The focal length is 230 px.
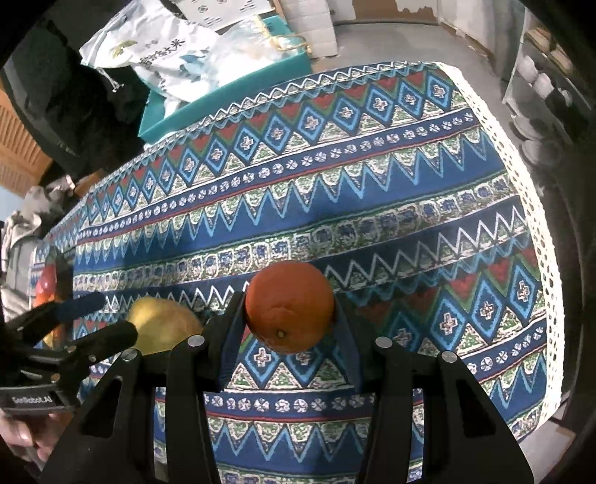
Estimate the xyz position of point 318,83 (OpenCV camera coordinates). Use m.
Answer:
(0.033, -0.172, 0.207)

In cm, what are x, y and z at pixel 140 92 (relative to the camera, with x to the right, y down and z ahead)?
(-36.7, -36.8, 39.4)

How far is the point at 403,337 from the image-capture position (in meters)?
0.139

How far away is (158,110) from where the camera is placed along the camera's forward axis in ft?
1.337

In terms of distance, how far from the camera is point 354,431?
4.75 inches

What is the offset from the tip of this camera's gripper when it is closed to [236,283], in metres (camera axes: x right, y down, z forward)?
(-0.046, 0.001, 0.068)

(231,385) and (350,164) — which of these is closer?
(231,385)

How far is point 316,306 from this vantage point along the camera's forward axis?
10.0 centimetres

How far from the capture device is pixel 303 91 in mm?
211

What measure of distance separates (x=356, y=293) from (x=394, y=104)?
0.185 meters

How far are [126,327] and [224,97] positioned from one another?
1.216ft

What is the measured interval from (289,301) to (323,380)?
9.4 centimetres

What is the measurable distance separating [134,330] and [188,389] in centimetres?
9.3

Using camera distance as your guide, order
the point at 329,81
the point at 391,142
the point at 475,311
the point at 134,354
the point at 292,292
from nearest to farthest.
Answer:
the point at 134,354
the point at 292,292
the point at 475,311
the point at 391,142
the point at 329,81

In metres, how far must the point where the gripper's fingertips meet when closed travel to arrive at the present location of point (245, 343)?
0.076

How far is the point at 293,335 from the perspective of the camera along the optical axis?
0.098m

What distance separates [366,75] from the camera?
191mm

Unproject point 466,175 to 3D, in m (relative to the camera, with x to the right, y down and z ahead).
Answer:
(0.149, -0.054, 0.144)

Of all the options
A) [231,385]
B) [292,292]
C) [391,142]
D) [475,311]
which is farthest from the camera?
[391,142]

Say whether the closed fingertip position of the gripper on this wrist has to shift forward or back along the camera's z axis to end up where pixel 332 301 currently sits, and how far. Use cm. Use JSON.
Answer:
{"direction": "back", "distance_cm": 2.2}

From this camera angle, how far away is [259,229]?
0.205m

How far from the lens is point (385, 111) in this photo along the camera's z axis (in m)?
0.186

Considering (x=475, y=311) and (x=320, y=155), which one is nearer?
(x=475, y=311)

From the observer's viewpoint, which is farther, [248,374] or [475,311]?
[248,374]

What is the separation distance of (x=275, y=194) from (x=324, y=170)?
0.050 m

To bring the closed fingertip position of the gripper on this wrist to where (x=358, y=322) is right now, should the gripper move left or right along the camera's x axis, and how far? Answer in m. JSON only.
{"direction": "right", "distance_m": 0.029}

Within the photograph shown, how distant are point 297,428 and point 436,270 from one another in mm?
159
